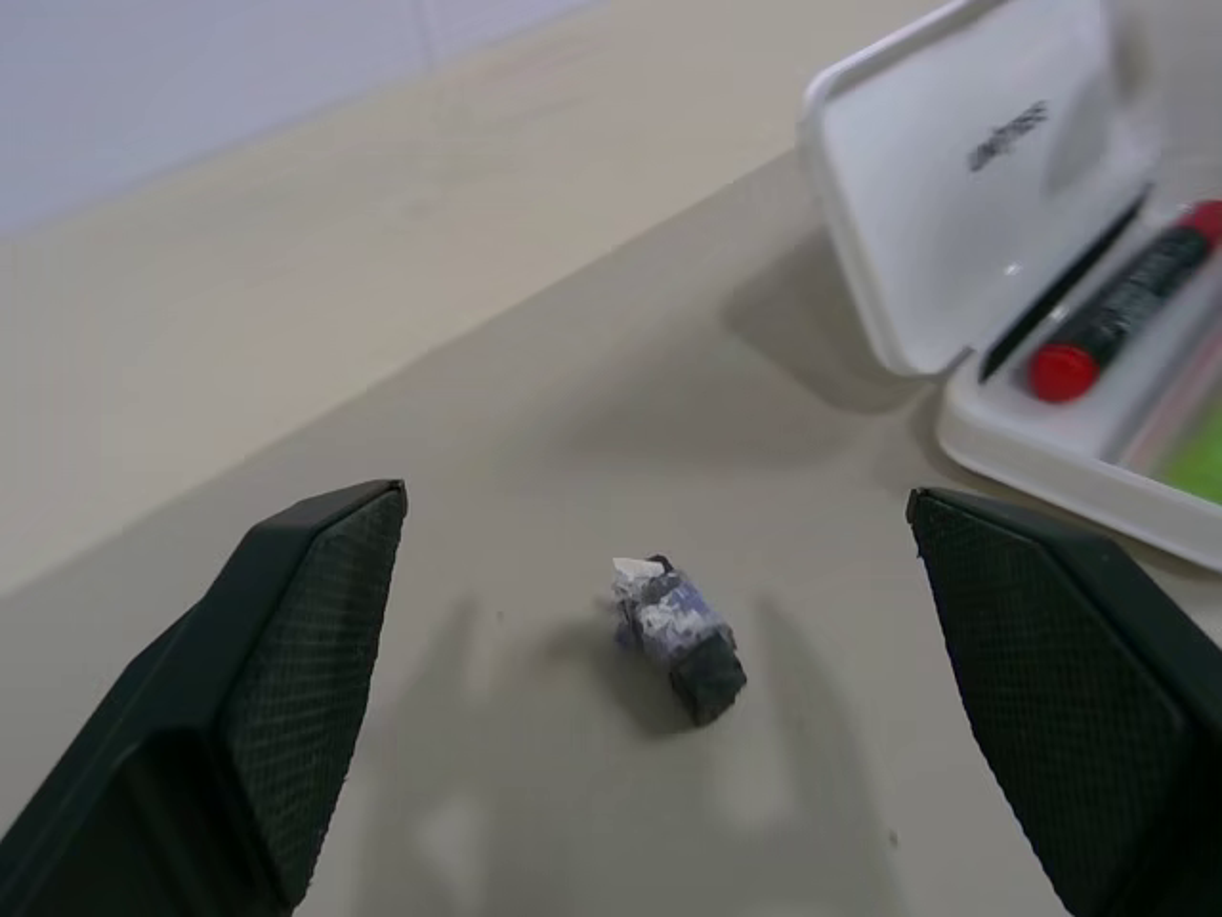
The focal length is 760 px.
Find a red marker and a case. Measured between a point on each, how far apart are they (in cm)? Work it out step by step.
Red marker: at (1072, 362), depth ≈ 22.5 cm
Case: at (982, 151), depth ≈ 24.2 cm
Gap across the image ≈ 7.3 cm
Depth gap = 24.2 - 22.5 = 1.7 cm
Distance = √(gap across the image² + depth gap²) = √(7.3² + 1.7²) = 7.5 cm
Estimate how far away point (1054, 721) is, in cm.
7.1
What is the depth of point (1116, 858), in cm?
6.4
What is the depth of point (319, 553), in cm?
7.5
